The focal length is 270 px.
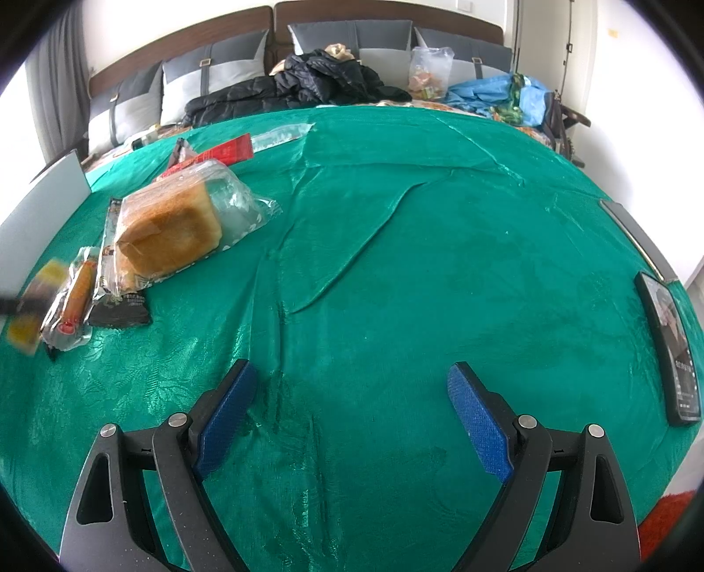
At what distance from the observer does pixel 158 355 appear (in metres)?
0.122

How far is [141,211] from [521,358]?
243mm

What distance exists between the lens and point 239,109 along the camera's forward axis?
2.440 feet

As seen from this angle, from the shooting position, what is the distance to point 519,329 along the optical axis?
13.0cm

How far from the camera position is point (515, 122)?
794 mm

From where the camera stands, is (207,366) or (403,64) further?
(403,64)

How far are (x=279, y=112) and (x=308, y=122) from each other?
139 millimetres

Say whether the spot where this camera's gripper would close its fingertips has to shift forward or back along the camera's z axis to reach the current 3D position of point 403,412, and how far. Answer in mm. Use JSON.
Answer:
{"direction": "back", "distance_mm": 23}

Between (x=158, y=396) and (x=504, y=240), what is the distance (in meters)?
0.246

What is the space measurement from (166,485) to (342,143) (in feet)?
1.161

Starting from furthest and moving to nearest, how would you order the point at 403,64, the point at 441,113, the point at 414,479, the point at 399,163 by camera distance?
the point at 403,64 > the point at 441,113 > the point at 399,163 > the point at 414,479

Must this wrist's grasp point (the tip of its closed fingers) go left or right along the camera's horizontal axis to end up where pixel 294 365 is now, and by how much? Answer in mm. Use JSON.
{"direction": "left", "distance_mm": 27}

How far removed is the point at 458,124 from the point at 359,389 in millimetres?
506

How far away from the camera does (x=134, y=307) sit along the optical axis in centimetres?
13.2

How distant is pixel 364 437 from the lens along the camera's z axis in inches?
3.95

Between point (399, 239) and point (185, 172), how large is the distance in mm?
174

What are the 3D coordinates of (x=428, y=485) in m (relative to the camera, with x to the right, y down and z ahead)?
(0.032, 0.078, 0.085)

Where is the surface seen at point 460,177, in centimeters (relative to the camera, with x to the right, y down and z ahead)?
(11.6, -11.8, 24.6)

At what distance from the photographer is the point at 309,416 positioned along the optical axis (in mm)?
106

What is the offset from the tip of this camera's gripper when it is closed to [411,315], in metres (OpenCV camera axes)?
(0.032, -0.024, 0.010)

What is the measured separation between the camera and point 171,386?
0.364 feet

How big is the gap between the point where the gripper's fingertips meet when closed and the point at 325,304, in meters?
0.036

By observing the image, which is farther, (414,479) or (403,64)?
(403,64)

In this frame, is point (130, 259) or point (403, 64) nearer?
point (130, 259)

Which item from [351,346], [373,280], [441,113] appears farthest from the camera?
[441,113]

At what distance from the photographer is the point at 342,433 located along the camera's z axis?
102mm

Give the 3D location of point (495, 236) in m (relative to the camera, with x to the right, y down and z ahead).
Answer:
(0.111, -0.042, 0.183)
